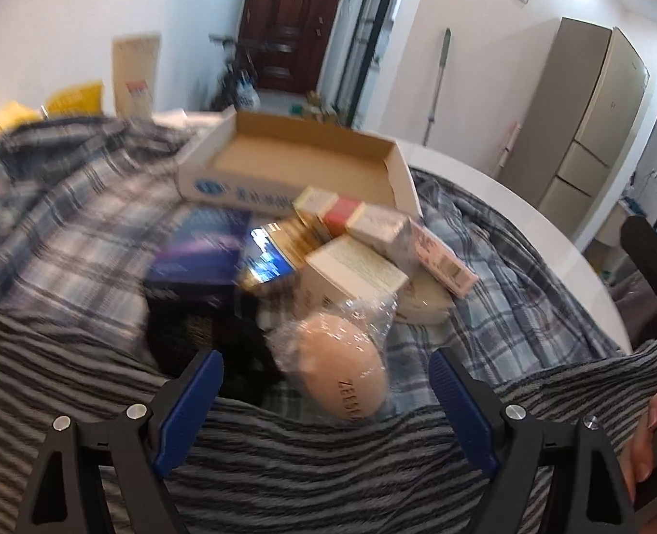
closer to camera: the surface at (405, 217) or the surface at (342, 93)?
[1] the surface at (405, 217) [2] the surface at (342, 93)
1
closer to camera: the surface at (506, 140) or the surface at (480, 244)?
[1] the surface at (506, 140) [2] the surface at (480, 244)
2
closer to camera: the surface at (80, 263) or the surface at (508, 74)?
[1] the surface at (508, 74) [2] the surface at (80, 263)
2
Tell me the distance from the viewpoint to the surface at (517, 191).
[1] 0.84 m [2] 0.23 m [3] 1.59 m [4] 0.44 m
3
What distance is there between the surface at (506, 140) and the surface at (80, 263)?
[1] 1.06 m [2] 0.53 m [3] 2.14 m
3
